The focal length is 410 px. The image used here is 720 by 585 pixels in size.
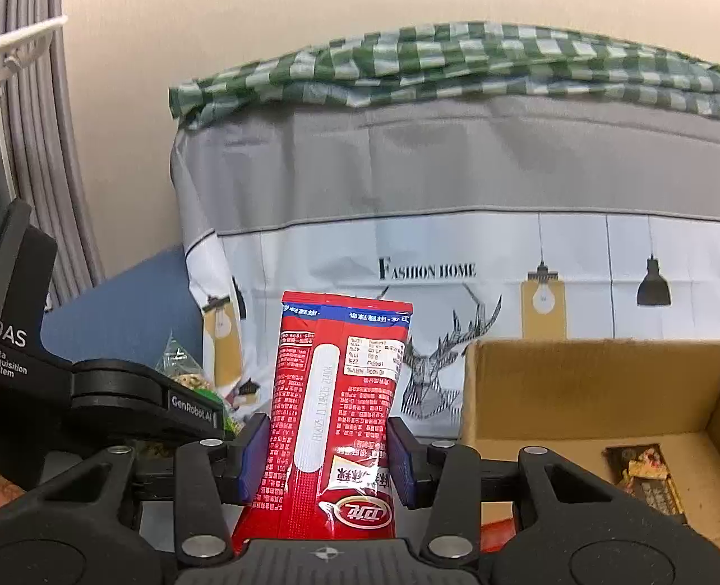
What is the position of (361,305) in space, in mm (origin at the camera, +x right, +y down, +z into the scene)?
(1, 5, 177)

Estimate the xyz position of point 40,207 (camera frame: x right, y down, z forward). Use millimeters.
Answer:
(-666, -197, 687)

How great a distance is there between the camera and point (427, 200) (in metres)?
0.527

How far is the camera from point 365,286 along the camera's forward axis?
556 mm

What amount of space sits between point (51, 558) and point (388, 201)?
1.730ft

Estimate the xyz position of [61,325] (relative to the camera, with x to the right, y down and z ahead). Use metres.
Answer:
(-0.301, 0.028, 0.348)

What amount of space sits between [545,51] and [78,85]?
960 millimetres

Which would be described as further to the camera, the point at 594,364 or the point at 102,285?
the point at 102,285

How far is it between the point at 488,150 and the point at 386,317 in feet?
1.365

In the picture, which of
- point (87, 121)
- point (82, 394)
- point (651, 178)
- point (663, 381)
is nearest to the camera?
point (82, 394)

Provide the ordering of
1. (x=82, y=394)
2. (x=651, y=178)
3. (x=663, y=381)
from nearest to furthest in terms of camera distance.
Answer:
(x=82, y=394) < (x=663, y=381) < (x=651, y=178)

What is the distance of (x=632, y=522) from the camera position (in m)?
0.054

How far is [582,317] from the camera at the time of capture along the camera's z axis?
0.484 m

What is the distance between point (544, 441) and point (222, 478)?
340 mm

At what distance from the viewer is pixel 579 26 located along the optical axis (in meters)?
0.578

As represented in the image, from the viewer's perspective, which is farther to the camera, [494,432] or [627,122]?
[627,122]

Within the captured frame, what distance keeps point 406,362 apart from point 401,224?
175 millimetres

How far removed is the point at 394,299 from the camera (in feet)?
1.796

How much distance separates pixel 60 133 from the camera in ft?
2.383

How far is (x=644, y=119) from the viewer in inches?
18.21

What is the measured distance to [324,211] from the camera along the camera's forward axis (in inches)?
21.63

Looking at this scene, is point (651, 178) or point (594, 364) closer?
point (594, 364)

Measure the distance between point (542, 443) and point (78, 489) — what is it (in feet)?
1.213
